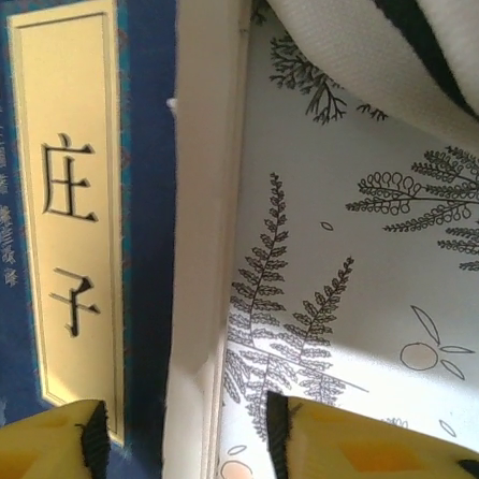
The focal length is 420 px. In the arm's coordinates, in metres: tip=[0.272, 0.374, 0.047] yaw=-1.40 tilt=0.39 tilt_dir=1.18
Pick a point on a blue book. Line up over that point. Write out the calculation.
Blue book: pixel (4, 129)
Spot straight below the gripper: (217, 365)
Gap right in the image ≈ -0.051 m
Gap up in the image ≈ 0.064 m
Image right, in the arm's axes = (cos(yaw), sin(yaw)) = (cos(-1.40), sin(-1.40)) = (0.170, -0.985)
Image up, in the arm's axes = (-sin(yaw), cos(yaw)) = (0.985, 0.170)
Move = gap right × image right + gap up × image up = -0.051 × (0.170, -0.985) + 0.064 × (0.985, 0.170) = (0.054, 0.061) m
New position = tip + move = (0.272, 0.374) + (0.054, 0.061) = (0.326, 0.435) m
Length of the move = √(0.054² + 0.061²) = 0.081 m
Lined up already (within 0.02 m)? 0.081 ≥ 0.02, so no
